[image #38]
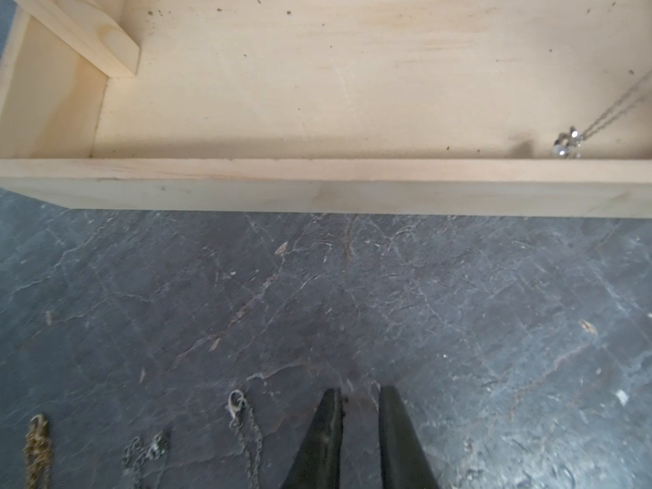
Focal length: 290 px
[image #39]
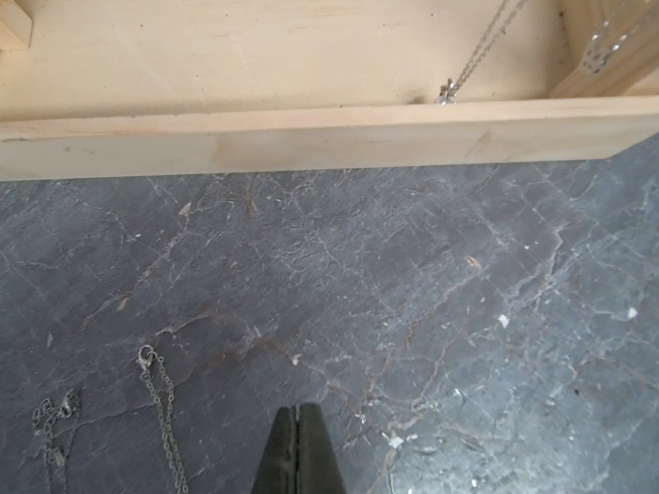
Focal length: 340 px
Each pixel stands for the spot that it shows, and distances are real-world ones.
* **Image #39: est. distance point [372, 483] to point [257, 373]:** 59 millimetres
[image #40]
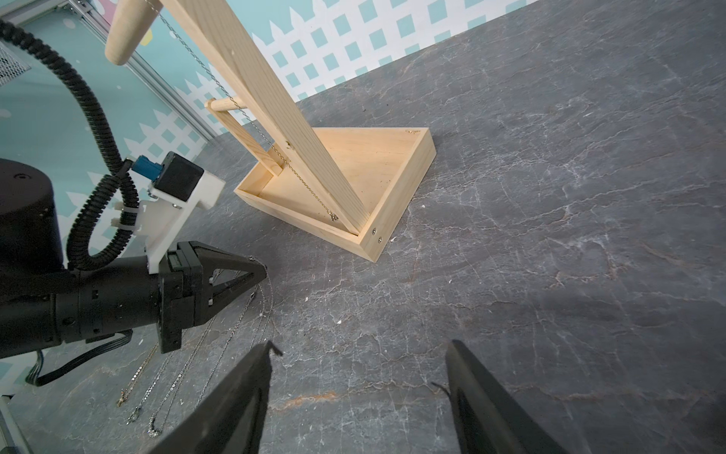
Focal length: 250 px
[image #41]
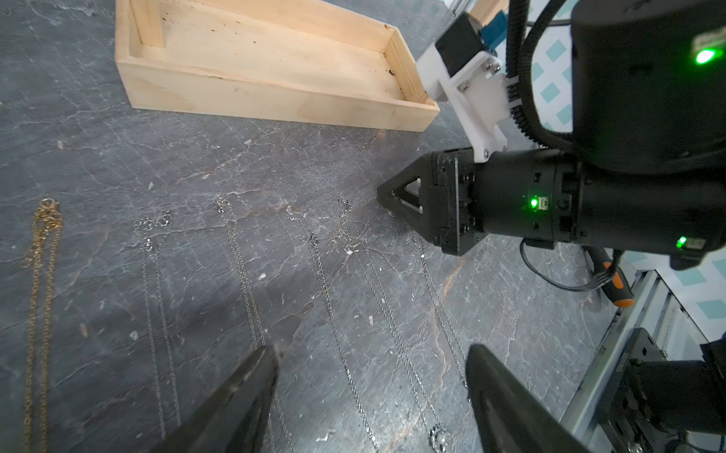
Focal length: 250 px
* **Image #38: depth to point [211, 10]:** 163 millimetres
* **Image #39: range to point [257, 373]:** 139 millimetres
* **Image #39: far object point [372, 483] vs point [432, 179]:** Point [432, 179]
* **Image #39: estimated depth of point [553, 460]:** 143 millimetres
